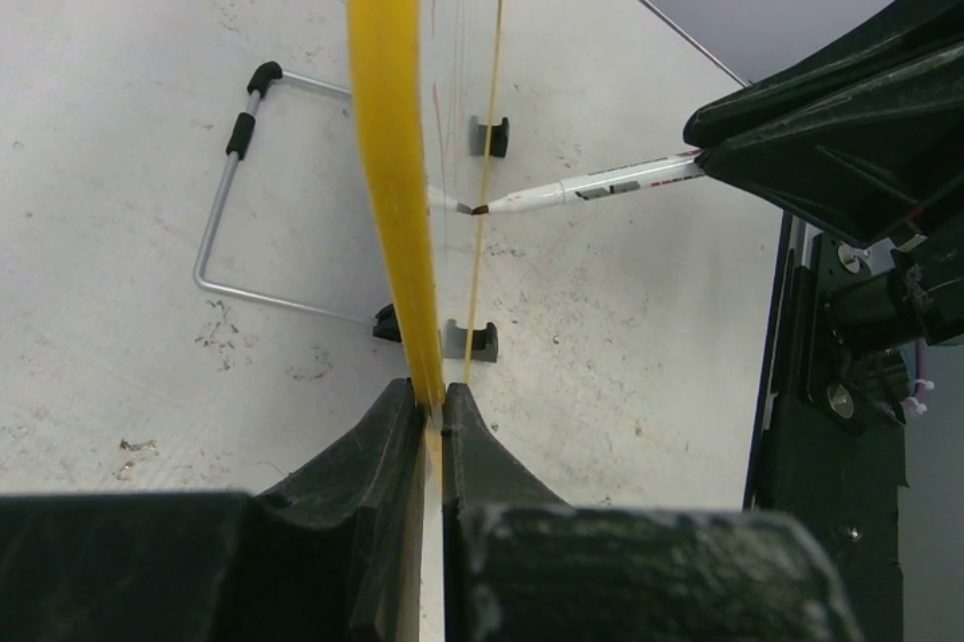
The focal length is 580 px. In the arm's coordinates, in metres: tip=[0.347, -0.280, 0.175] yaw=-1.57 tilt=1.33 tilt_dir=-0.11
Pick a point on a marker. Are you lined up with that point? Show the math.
Marker: at (658, 173)
Spot straight below the gripper: (304, 484)
Error right in the image ≈ 0.087 m
Error up in the image ≈ 0.097 m
Image right, in the arm's axes = (cos(yaw), sin(yaw)) = (cos(-1.57), sin(-1.57)) = (0.001, -1.000)
Image up, in the arm's axes = (-sin(yaw), cos(yaw)) = (1.000, 0.001)
Move = error right × image right + error up × image up = 0.087 × (0.001, -1.000) + 0.097 × (1.000, 0.001) = (0.097, -0.087) m
New position = tip + move = (0.347, -0.280) + (0.097, -0.087) = (0.444, -0.367) m
Distance to move = √(0.097² + (-0.087)²) = 0.130 m
Lined up (within 0.02 m)? 0.130 ≥ 0.02, so no
